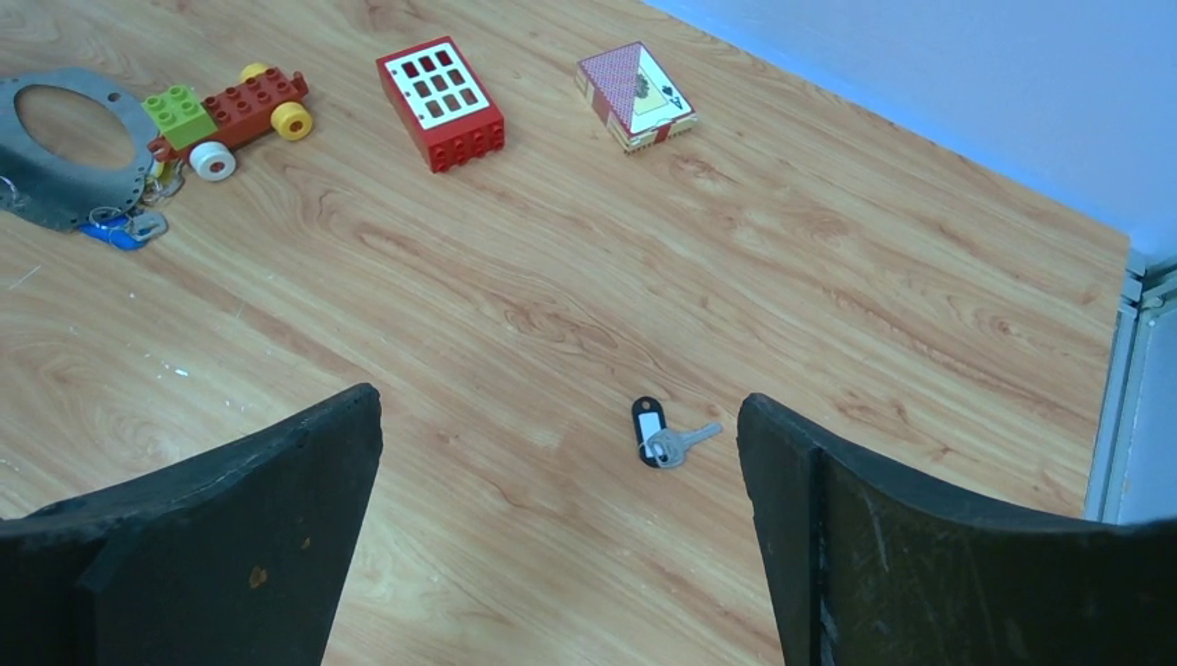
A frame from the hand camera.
- Would the block toy at (451, 117) make it through a 86 millimetres-wide passage?
- yes
- What is the real-world size of the block toy at (451, 117) at its longest (mm)?
- 101 millimetres
- Give the depth of the block toy at (451, 117) relative to the camera. Report lengths in mm.
- 447 millimetres
